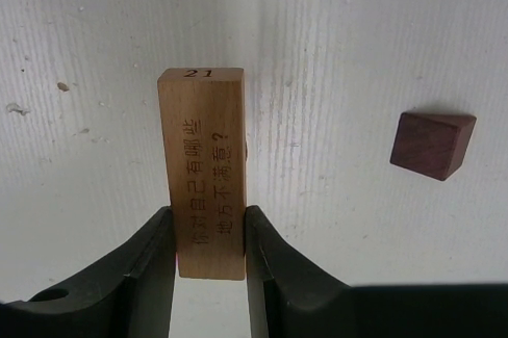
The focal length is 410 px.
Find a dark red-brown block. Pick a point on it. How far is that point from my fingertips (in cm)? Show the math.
Where the fingertips would meet: pixel (211, 216), depth: about 14.9 cm
Dark red-brown block: pixel (430, 141), depth: about 20.5 cm
Ahead = object depth - fingertip depth = 20.5 - 14.9 = 5.6 cm
Right of the fingertips: about 10.8 cm
Down from the fingertips: about -3.0 cm
Straight-line distance = sqrt(ahead^2 + right^2 + down^2) = sqrt(5.6^2 + 10.8^2 + (-3.0)^2) = 12.5 cm
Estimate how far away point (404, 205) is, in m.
0.24
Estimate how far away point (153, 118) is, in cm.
21.0
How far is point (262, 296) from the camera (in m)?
0.07
